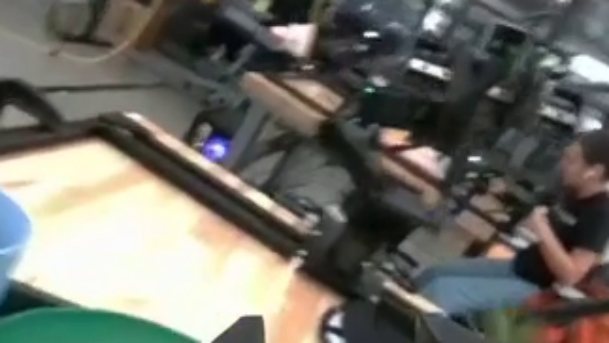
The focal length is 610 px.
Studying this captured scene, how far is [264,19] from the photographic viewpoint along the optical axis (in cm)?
453.9

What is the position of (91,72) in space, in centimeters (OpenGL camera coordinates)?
(-149.6, 68.6, -431.4)

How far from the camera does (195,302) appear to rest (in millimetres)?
571

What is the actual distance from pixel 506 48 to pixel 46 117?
0.512 metres

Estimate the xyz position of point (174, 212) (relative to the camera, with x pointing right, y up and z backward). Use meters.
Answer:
(-0.158, -0.050, -0.736)

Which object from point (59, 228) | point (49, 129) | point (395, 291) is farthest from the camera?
point (395, 291)

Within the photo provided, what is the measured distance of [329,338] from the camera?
0.640m

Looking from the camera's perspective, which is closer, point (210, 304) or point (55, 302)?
point (55, 302)

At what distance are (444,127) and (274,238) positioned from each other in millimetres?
275

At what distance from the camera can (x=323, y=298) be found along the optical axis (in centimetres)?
74.9

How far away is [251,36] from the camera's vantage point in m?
4.512

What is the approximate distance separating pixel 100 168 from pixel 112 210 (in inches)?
4.04

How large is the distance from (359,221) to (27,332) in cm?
49.2

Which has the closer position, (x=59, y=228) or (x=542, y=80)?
(x=59, y=228)

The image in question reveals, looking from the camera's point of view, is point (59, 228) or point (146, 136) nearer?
point (59, 228)

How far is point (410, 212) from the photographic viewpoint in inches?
30.52

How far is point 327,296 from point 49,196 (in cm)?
35.0

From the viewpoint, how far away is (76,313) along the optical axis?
39.8cm

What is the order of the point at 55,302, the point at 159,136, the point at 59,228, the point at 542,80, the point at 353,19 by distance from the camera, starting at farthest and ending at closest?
the point at 353,19
the point at 159,136
the point at 542,80
the point at 59,228
the point at 55,302

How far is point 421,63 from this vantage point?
638mm

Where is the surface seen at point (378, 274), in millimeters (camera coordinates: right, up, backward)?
(98, -139, -815)

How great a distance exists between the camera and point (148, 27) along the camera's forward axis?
483.4 cm

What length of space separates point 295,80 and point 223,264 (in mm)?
1920
